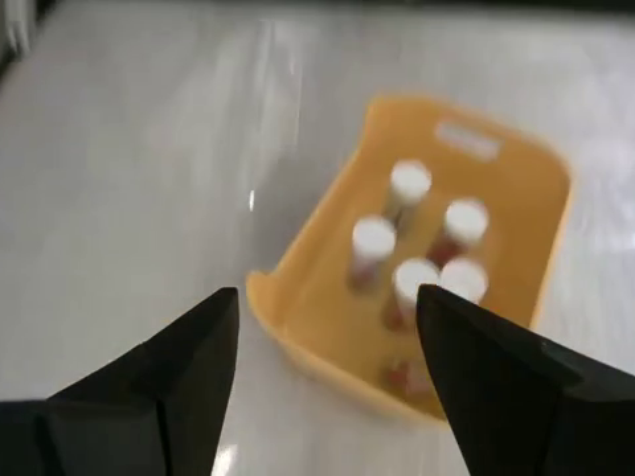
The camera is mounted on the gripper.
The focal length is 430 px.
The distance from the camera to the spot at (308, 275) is 30.8 cm.
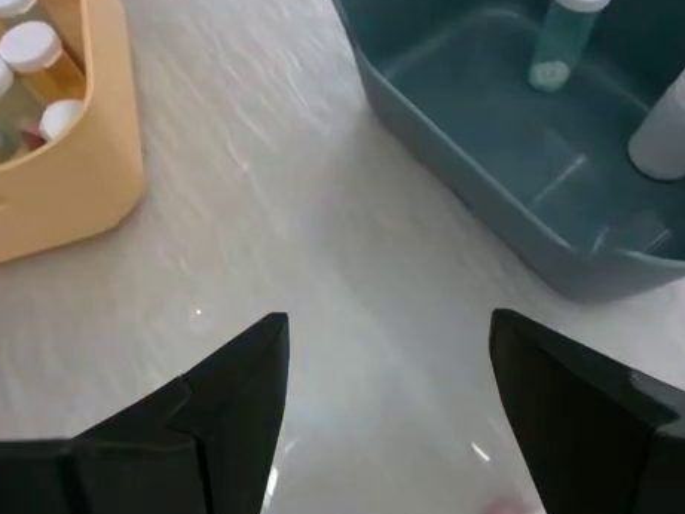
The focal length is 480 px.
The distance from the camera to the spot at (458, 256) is 23.5 cm.
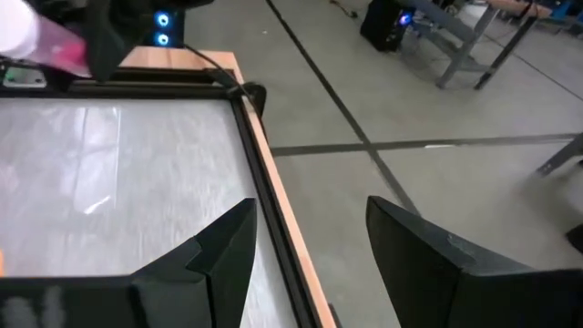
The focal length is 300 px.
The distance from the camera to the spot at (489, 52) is 330.2 cm.
